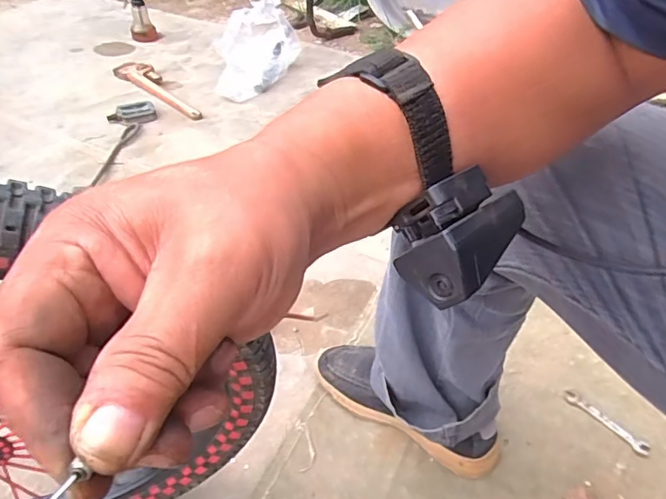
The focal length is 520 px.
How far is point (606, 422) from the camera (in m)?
0.723
